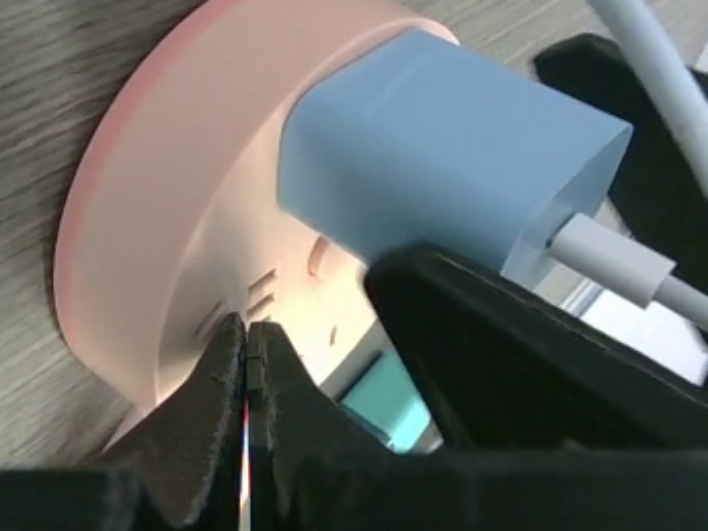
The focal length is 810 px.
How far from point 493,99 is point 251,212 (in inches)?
1.72

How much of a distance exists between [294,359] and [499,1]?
0.173 metres

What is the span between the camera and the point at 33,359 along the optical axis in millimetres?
154

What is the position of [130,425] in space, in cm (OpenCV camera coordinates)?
(-5.5, 3.9, 19.6)

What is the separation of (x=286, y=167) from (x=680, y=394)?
68mm

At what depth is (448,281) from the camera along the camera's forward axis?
0.359 ft

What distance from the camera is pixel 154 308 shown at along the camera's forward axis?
0.131 metres

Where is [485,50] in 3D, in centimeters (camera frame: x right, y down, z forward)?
(4.2, -6.9, 26.1)

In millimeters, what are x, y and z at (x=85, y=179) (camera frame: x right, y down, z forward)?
(-46, -15, 133)

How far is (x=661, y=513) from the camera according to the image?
0.115ft

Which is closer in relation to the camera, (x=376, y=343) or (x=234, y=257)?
(x=234, y=257)

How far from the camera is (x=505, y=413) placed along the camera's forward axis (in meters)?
0.115

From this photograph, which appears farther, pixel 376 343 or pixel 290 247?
pixel 376 343

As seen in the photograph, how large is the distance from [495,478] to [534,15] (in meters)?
0.269

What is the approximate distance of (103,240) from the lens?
13.3cm

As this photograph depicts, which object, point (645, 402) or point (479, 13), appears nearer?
point (645, 402)

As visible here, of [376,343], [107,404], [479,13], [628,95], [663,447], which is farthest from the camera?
[376,343]

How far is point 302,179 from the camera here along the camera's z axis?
5.27 inches

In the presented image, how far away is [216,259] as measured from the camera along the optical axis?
0.134 metres

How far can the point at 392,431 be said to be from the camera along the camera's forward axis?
1.029 ft

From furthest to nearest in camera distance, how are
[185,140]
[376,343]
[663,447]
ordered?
[376,343] > [185,140] > [663,447]

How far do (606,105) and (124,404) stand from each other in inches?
4.98

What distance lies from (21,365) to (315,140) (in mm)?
74
